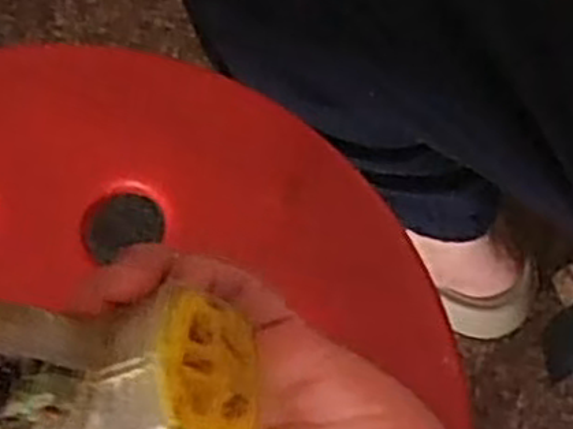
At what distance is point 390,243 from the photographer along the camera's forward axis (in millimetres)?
350

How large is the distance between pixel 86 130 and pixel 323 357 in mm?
146

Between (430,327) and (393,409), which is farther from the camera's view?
(430,327)

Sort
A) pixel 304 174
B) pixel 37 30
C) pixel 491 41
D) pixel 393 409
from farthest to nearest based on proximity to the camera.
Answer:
pixel 37 30 → pixel 491 41 → pixel 304 174 → pixel 393 409

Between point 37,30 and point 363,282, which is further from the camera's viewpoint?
point 37,30

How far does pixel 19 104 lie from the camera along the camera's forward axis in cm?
36.6

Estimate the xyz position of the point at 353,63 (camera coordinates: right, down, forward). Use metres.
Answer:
(0.031, -0.071, 0.445)

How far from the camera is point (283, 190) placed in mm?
351

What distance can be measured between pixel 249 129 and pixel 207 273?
0.111m

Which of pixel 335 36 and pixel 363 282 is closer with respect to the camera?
pixel 363 282

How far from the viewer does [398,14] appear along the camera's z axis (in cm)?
42.4

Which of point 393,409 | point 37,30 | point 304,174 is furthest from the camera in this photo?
point 37,30

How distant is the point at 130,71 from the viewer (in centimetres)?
36.8

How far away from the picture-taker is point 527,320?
759 mm

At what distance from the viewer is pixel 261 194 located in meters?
0.352

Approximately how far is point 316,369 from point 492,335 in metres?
0.521

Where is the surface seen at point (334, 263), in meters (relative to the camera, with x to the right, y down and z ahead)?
(0.017, 0.017, 0.346)

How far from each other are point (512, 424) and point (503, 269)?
5.14 inches

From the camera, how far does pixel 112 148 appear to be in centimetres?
36.0

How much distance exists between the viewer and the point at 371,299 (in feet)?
1.119

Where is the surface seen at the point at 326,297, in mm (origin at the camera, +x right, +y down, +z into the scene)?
(14, 29, 341)

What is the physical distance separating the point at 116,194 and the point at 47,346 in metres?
0.140

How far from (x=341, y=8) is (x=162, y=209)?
137 mm
